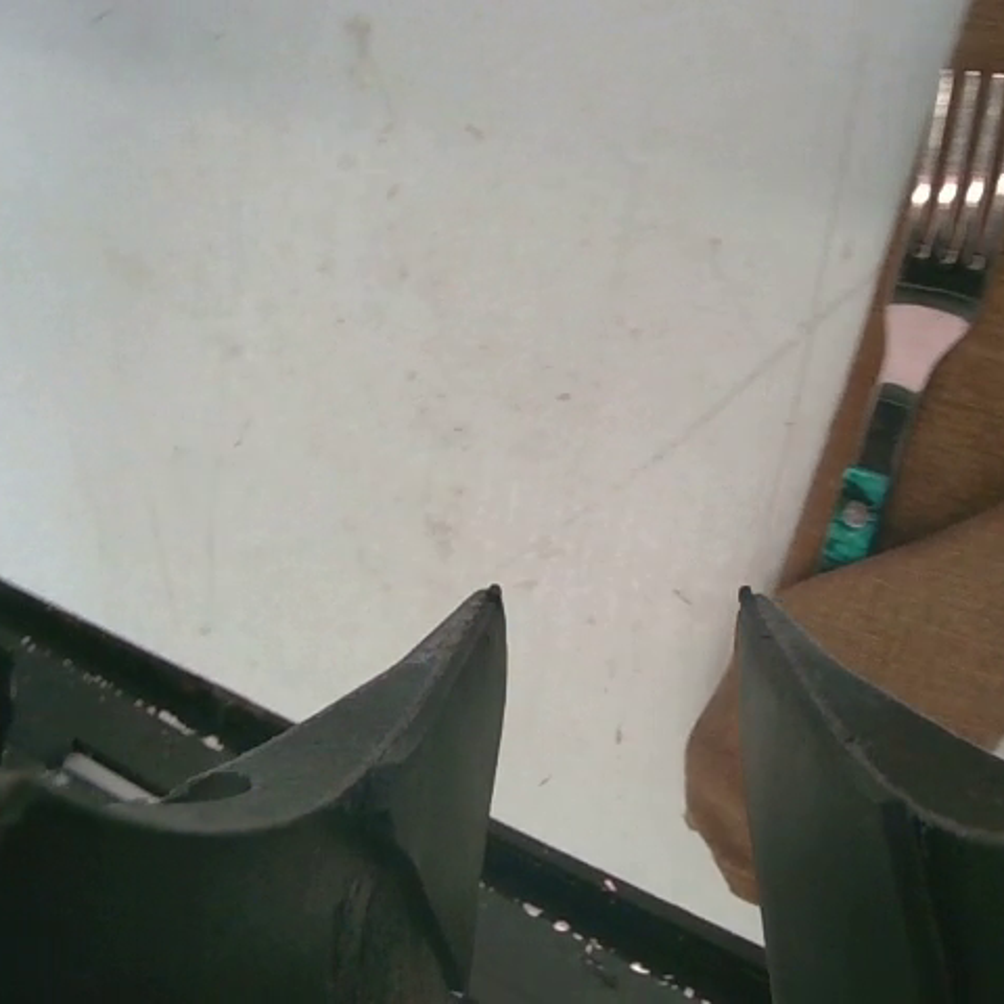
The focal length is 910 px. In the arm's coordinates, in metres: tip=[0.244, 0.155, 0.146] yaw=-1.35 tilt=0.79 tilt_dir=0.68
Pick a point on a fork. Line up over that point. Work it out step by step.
Fork: at (963, 197)
Spot straight below the gripper: (807, 476)
Offset right in the picture ≈ 0.040 m
Offset up in the picture ≈ 0.077 m
Picture right, in the arm's axes = (cos(yaw), sin(yaw)) = (cos(-1.35), sin(-1.35)) = (0.219, -0.976)
Picture up, in the arm's axes = (-sin(yaw), cos(yaw)) = (0.976, 0.219)
Move = offset right * picture right + offset up * picture up = 0.040 * (0.219, -0.976) + 0.077 * (0.976, 0.219) = (0.084, -0.022) m
Goal = tip + move = (0.244, 0.155) + (0.084, -0.022) = (0.328, 0.133) m
Length of the move = sqrt(0.084^2 + (-0.022)^2) = 0.087 m
Lined up before the move (within 0.02 m)? 0.087 >= 0.02, so no
